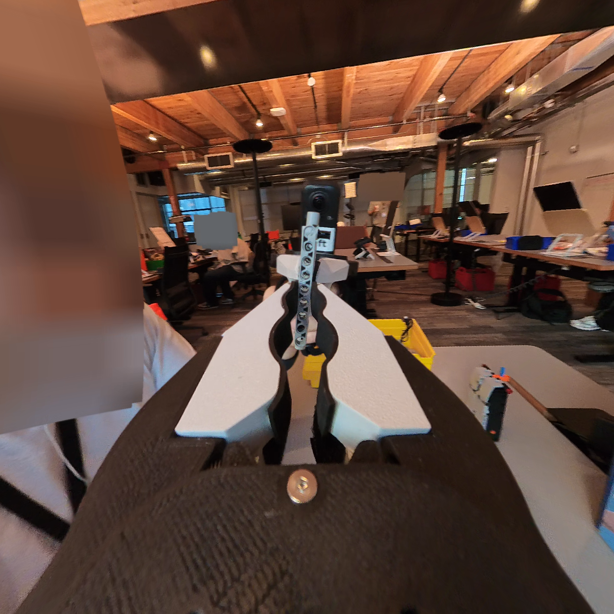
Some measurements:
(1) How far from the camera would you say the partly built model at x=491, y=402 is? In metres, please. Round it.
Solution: I'd say 0.42 metres.
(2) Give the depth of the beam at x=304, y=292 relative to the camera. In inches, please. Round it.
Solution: About 6 inches.
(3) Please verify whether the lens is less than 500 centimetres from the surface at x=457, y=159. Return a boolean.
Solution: True
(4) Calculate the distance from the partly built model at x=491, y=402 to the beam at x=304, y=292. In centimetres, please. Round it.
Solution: They're about 44 centimetres apart.
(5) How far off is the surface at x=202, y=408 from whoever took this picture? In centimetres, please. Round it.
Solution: Maybe 7 centimetres.
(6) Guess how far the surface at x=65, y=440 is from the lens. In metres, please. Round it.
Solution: Roughly 0.28 metres from the viewpoint.
